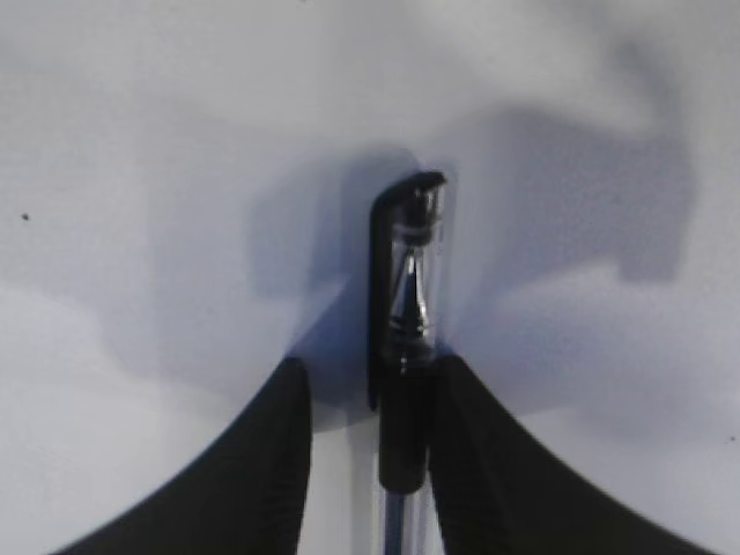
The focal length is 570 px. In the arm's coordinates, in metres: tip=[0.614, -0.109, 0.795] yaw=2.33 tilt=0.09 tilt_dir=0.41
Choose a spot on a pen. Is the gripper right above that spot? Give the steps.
Pen: pixel (411, 290)
Going straight down, the gripper lands at: (366, 374)
Offset right in the picture ≈ 0.008 m
Offset up in the picture ≈ 0.024 m
Picture right, in the arm's axes = (cos(yaw), sin(yaw)) = (cos(2.33), sin(2.33)) = (-0.688, 0.725)
Picture up, in the arm's axes = (-sin(yaw), cos(yaw)) = (-0.725, -0.688)
Move = offset right * picture right + offset up * picture up = 0.008 * (-0.688, 0.725) + 0.024 * (-0.725, -0.688) = (-0.023, -0.011) m
Goal = tip + move = (0.614, -0.109) + (-0.023, -0.011) = (0.591, -0.120) m
Distance to move = sqrt((-0.023)^2 + (-0.011)^2) = 0.025 m
Lined up (within 0.02 m)? 0.025 >= 0.02, so no
